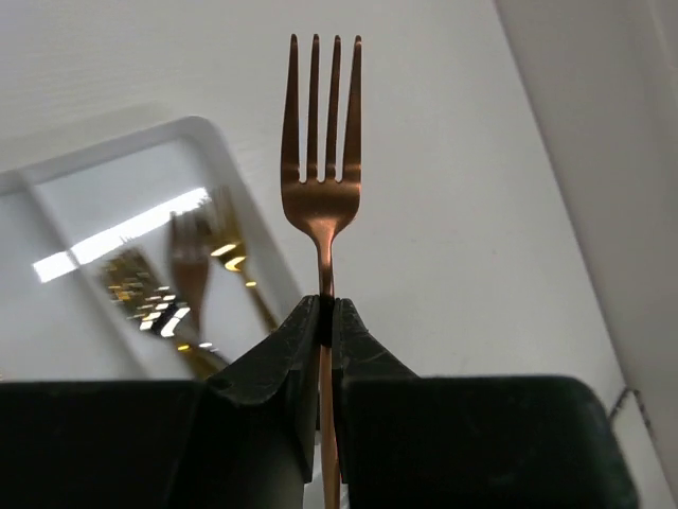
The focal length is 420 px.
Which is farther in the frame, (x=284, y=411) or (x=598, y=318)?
(x=598, y=318)

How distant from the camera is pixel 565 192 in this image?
0.559 meters

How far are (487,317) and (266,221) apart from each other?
0.876 feet

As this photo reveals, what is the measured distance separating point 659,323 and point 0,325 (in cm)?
69.2

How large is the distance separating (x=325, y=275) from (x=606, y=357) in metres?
0.605

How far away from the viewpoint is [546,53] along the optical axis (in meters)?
0.498

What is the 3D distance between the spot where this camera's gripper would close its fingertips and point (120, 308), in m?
0.152

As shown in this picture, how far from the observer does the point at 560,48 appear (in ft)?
1.590

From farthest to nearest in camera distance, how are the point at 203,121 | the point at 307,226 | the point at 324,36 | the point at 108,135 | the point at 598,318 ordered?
the point at 598,318
the point at 324,36
the point at 203,121
the point at 108,135
the point at 307,226

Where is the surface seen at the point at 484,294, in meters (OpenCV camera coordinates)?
(0.152, 0.036, 0.442)

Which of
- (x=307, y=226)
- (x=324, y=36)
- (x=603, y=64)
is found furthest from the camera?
(x=603, y=64)

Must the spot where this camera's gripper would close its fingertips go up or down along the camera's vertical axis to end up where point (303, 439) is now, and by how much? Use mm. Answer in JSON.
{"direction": "down", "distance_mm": 23}

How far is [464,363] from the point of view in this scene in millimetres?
414

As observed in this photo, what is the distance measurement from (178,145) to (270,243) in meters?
0.087

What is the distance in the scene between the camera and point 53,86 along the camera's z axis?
0.771ft

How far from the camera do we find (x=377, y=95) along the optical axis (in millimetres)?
380

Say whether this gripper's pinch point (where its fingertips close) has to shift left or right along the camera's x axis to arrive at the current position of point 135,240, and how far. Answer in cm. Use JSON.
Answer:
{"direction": "left", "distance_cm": 11.9}

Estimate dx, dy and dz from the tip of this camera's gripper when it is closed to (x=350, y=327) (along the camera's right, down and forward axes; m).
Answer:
(0.008, 0.001, -0.039)

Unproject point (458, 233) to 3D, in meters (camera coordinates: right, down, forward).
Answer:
(0.120, -0.027, 0.427)

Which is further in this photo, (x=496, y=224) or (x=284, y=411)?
(x=496, y=224)

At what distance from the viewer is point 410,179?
0.394 meters

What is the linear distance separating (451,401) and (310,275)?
0.291 metres

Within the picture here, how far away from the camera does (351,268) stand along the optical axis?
34.4 centimetres

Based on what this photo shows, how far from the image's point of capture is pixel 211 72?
0.290m

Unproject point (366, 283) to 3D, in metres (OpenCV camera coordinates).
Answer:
(0.020, 0.020, 0.352)

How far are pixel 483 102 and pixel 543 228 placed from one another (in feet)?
0.581

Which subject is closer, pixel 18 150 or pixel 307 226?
pixel 307 226
